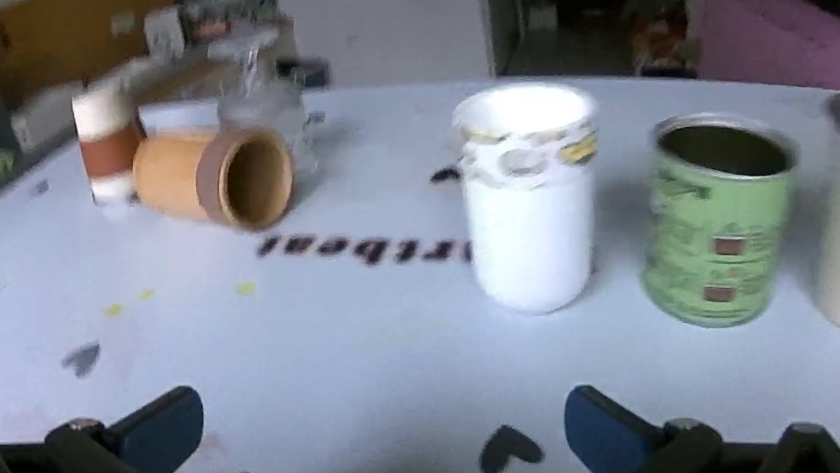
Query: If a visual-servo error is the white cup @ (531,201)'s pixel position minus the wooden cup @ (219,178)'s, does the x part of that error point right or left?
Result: Right.
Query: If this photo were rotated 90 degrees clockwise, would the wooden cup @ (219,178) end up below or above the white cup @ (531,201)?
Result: Above.
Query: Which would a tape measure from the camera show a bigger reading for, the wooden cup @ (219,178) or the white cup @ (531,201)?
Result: The wooden cup.
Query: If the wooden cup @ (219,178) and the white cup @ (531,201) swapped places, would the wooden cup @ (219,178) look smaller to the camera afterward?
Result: No.
